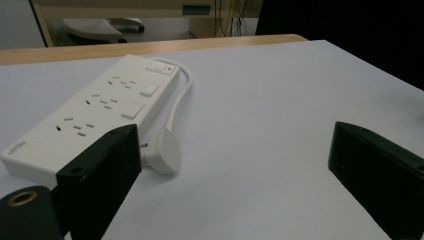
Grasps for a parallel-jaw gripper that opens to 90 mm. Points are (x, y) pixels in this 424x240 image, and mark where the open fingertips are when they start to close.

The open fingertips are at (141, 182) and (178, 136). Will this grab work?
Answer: No

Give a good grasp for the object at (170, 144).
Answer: [[137, 156], [189, 159]]

